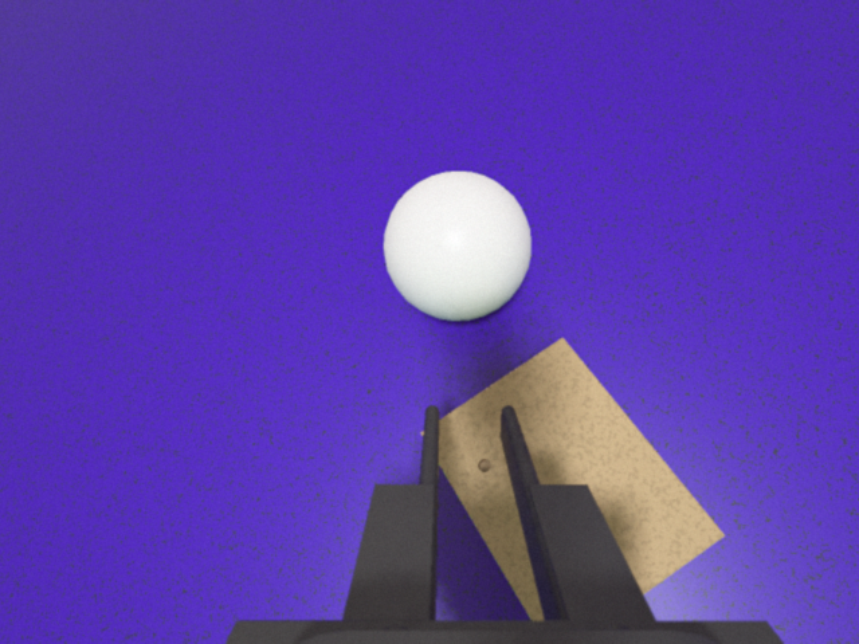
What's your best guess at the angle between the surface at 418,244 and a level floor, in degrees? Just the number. 35
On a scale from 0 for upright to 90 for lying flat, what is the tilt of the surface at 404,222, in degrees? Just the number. 56
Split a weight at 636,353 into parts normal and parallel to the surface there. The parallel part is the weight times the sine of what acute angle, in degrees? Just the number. 0
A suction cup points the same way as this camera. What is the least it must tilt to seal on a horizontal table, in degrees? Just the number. 25
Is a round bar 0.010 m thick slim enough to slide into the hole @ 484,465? no
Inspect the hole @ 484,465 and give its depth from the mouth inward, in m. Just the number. 0.006
